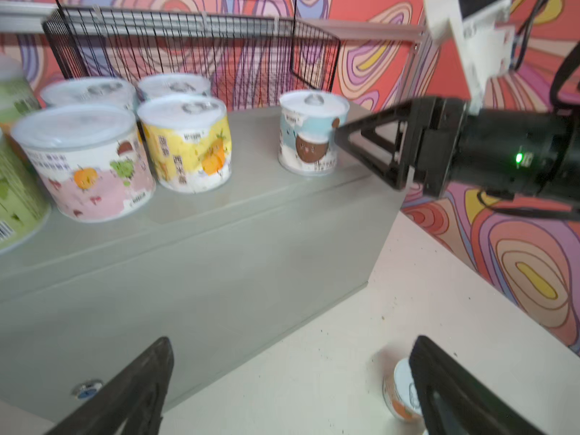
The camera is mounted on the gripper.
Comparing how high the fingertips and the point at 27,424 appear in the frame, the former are higher.
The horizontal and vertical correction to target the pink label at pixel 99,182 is 142 millimeters left and 25 millimeters up.
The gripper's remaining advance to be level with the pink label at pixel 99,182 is 113 millimeters.
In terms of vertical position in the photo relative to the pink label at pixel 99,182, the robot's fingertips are further down.
